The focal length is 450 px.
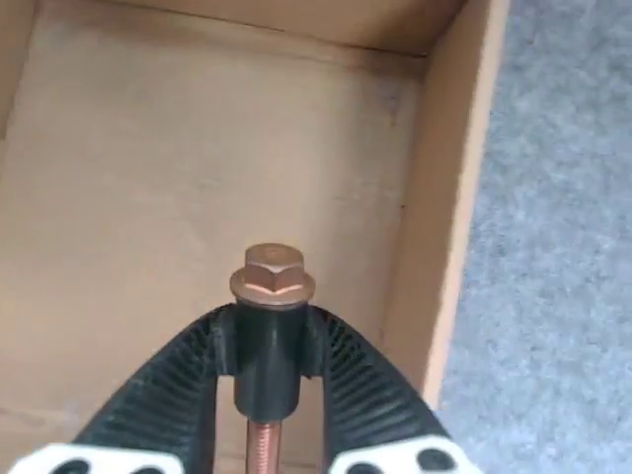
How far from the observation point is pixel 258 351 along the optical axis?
0.110 metres

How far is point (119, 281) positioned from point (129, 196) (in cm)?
3.8

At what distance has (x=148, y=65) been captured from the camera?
19.9 centimetres

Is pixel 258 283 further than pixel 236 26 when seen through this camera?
No

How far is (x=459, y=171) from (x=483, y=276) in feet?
0.247

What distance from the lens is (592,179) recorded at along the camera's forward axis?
0.196 metres

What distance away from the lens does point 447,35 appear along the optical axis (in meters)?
0.176

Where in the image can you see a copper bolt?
(273,275)

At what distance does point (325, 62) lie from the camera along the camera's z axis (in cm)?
19.7

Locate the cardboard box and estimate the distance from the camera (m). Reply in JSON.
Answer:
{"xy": [448, 197], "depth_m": 0.144}

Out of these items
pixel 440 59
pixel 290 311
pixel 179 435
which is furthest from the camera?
pixel 440 59

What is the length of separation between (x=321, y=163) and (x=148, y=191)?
0.077 m

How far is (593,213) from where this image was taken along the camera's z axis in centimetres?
19.5

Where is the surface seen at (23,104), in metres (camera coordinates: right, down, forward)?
(-0.126, -0.055, 0.199)

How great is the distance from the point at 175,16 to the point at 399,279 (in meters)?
0.149

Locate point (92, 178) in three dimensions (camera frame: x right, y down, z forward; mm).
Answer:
(-95, -22, 198)

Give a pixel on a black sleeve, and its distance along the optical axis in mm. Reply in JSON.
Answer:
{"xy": [267, 370], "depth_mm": 112}

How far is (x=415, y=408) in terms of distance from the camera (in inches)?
3.44

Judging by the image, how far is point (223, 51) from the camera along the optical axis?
0.198 meters
